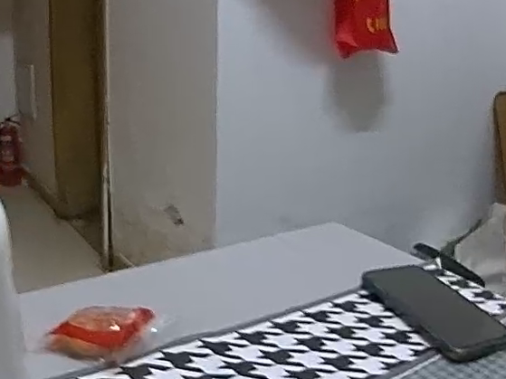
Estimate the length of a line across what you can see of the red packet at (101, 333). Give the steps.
Actual size ≈ 7.8 cm
Edges: (49, 331), (143, 335)
Size in the image = sqrt((143 - 49)^2 + (335 - 331)^2) = 94 px
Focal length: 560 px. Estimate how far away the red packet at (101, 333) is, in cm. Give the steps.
Depth = focal length * actual size / size in the image = 560 * 7.8 / 94 = 46.5 cm
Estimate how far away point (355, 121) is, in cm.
168.0
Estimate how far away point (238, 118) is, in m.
1.471
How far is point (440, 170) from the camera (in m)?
1.972
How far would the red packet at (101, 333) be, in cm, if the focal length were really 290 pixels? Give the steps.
Depth = focal length * actual size / size in the image = 290 * 7.8 / 94 = 24.1 cm
